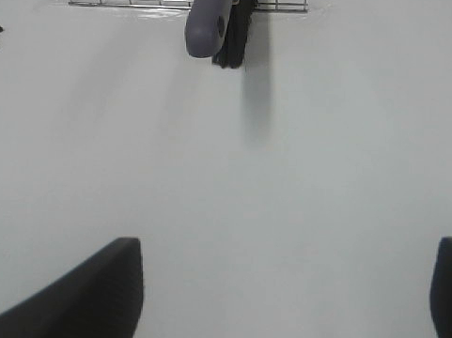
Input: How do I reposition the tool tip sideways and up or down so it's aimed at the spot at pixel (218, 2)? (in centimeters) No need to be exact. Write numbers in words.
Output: left by five centimetres, up by five centimetres
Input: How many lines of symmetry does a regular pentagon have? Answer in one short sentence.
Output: A regular pentagon has five lines of symmetry.
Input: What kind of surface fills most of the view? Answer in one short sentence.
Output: It is a smooth, pale, slightly shiny flat surface.
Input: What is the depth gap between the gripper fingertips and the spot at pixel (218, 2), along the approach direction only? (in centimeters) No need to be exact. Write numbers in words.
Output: twenty-nine centimetres
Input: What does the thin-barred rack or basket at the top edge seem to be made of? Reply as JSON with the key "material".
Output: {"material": "metal wire"}
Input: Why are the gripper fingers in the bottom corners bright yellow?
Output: They aren't yellow; they're black.
